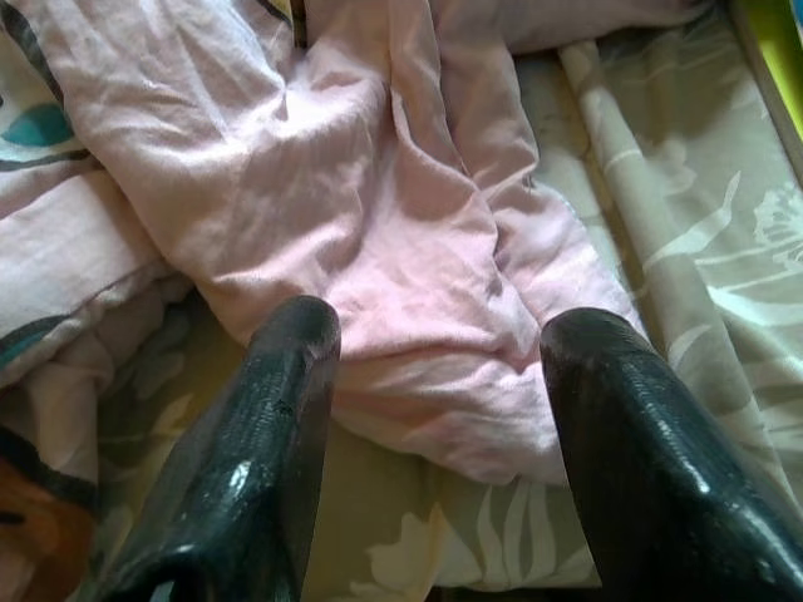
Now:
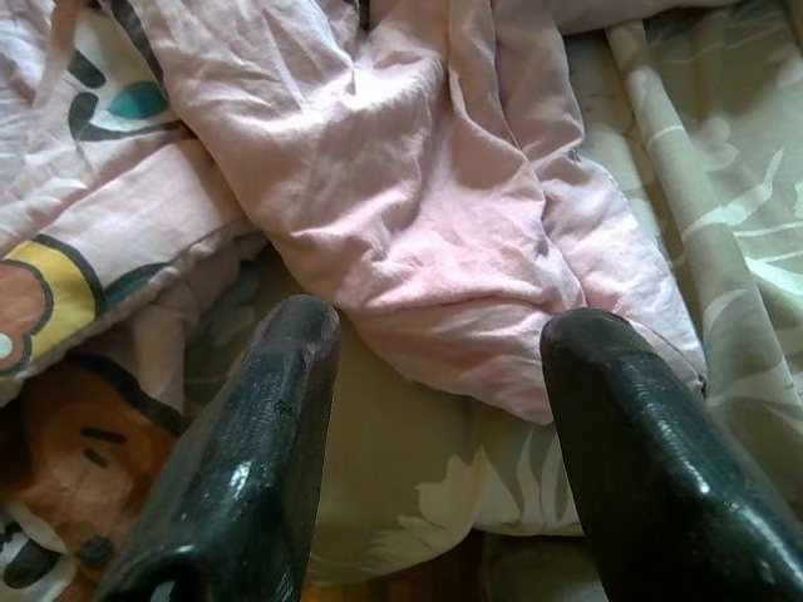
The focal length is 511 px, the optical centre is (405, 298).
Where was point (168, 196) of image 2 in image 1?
[71, 237]
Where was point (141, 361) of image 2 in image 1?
[39, 429]
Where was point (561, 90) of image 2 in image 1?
[512, 113]
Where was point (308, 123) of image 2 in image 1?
[229, 154]
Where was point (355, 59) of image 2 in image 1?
[289, 80]
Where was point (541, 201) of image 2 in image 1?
[493, 234]
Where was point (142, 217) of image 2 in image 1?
[37, 263]
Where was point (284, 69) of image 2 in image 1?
[202, 93]
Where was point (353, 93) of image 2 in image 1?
[284, 119]
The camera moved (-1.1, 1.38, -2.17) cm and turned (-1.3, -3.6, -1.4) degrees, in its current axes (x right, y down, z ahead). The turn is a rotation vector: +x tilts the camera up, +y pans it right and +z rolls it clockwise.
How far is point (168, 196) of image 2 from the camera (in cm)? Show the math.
Match in image 1: (71, 237)
Lens distortion: small
Without the rotation = (71, 237) rotated by (1.3, 3.6, 1.4) degrees = (116, 220)
Parallax in x = 116 - 168 = -52 px
Pixels from centre = 116 - 405 = -289 px
Depth = (focal length × move right - pixels from centre × move ahead) / parallax = (511 × (-1.1) - (-289) × (-2.17)) / (-52) = (-562.1 - 627.13) / (-52) = -1189.23 / (-52) = 22.9 cm
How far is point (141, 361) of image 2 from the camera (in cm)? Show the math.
Match in image 1: (39, 429)
Lens distortion: small
Without the rotation = (39, 429) rotated by (1.3, 3.6, 1.4) degrees = (85, 403)
Parallax in x = 85 - 141 = -56 px
Pixels from centre = 85 - 405 = -320 px
Depth = (focal length × move right - pixels from centre × move ahead) / parallax = (511 × (-1.1) - (-320) × (-2.17)) / (-56) = (-562.1 - 694.4) / (-56) = -1256.5 / (-56) = 22.4 cm
